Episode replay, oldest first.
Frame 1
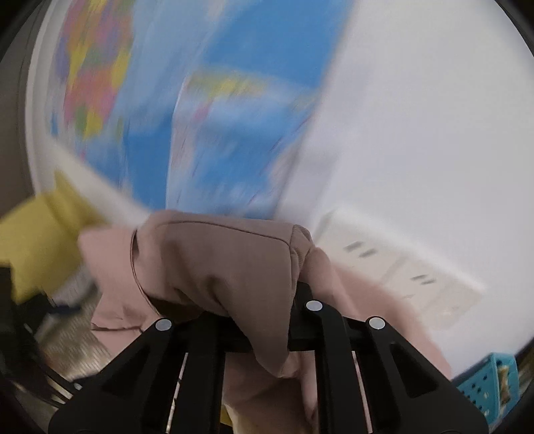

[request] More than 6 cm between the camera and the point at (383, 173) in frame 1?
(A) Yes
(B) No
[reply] (A)
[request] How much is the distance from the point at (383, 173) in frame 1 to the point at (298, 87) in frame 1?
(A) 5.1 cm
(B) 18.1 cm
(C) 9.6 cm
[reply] (C)
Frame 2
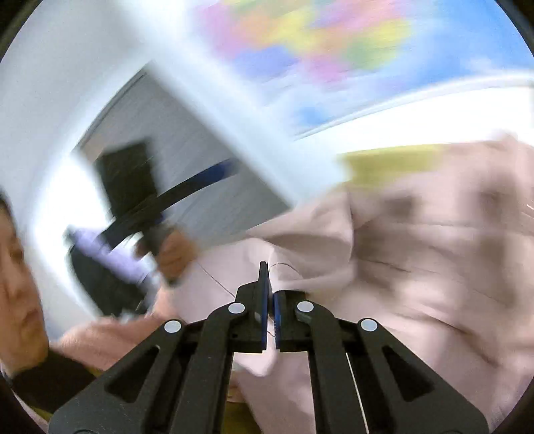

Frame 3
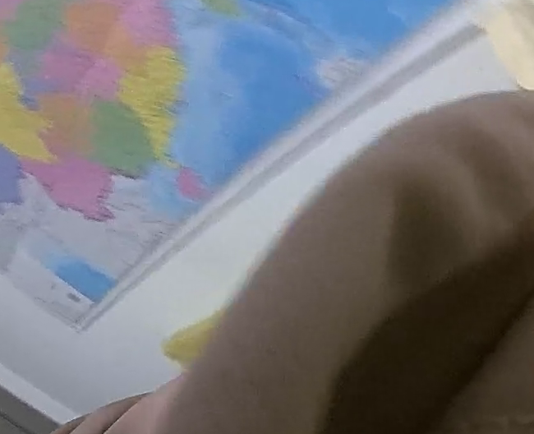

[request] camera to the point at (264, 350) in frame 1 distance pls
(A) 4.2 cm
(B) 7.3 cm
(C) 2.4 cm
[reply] (B)
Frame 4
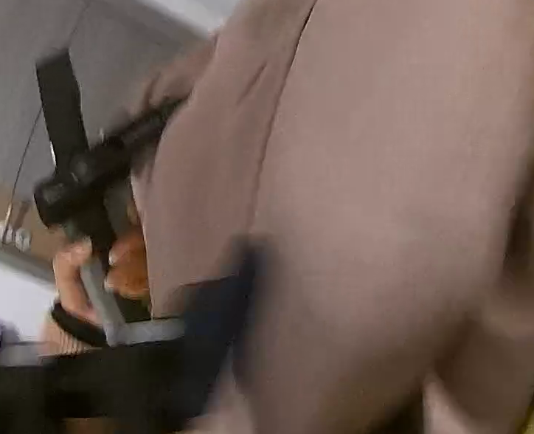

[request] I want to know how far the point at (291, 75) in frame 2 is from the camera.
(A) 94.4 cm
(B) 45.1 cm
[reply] (B)
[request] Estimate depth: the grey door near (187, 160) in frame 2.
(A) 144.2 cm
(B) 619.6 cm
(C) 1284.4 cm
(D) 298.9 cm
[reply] (A)
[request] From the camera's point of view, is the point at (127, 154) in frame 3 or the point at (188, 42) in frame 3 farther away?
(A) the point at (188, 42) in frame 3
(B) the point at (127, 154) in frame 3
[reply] (B)
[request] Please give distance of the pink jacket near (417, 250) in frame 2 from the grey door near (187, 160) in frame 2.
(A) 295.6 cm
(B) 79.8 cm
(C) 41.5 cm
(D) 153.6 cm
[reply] (D)
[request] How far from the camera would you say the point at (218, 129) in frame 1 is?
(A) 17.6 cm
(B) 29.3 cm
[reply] (A)
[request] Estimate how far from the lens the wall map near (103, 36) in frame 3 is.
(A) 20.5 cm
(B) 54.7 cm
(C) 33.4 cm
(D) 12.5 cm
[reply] (C)
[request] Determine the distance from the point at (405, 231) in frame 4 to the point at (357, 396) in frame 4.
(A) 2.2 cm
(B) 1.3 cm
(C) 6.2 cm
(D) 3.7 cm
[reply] (D)
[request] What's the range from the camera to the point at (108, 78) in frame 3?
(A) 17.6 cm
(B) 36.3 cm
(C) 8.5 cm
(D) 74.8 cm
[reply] (B)
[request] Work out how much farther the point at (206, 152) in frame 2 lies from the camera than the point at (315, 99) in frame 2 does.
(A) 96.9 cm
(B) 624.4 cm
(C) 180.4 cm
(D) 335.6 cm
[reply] (A)
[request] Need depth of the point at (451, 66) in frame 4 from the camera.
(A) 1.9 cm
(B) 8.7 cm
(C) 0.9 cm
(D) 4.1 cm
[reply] (B)
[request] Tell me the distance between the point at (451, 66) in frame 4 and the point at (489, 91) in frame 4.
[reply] 1.1 cm.
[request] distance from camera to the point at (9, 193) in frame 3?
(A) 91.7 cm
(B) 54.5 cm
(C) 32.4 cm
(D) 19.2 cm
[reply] (B)
